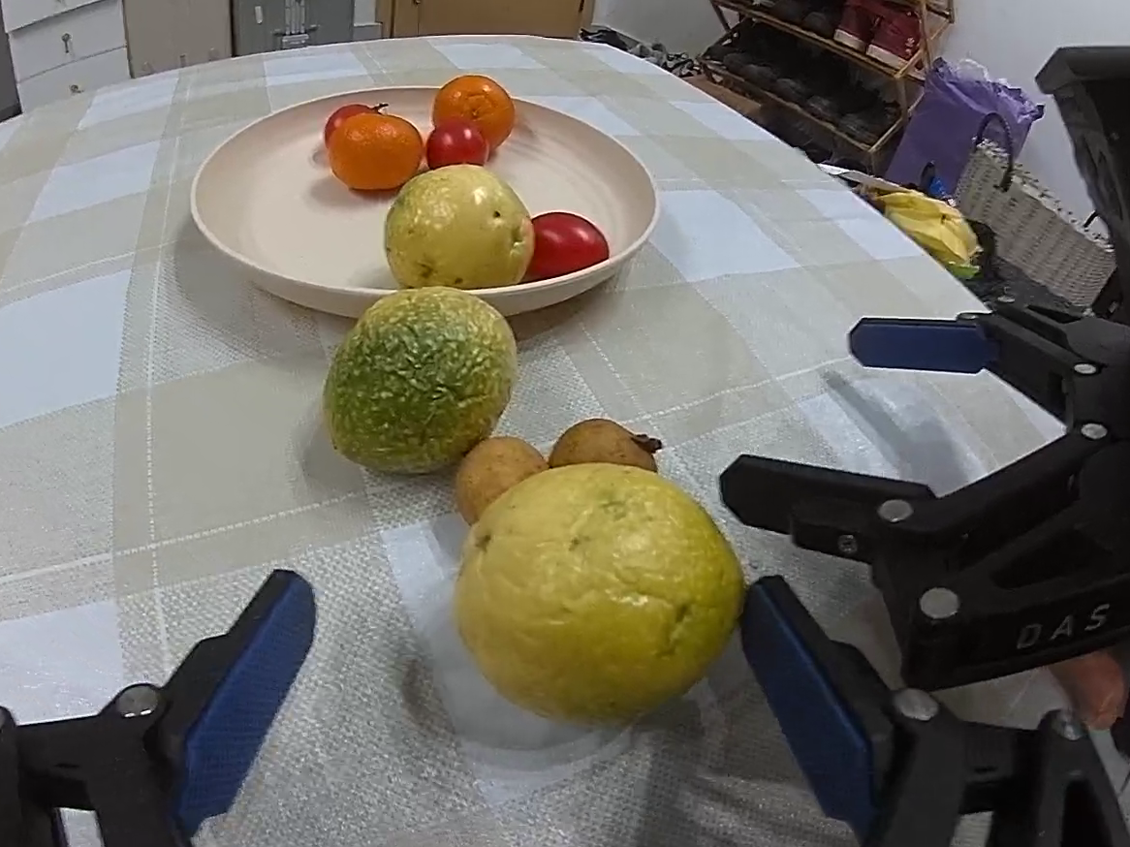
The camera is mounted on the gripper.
If something moved straight from the lens to each object at the same pace, which trip, to the large yellow fruit at column 598, row 586 or the plum tomato at column 571, row 241, would be quicker?
A. the plum tomato
B. the large yellow fruit
Answer: B
Suppose two copies of the cream plate at column 269, row 202 slid sideways at the same speed in opposite directions. Which way, right or left, is the one that exits the photo last going?
A. right
B. left
Answer: A
Would the part of the cream plate at column 269, row 202 be in the half of this photo touching the neighbouring image if the neighbour went on the right?
A. no
B. yes
Answer: A
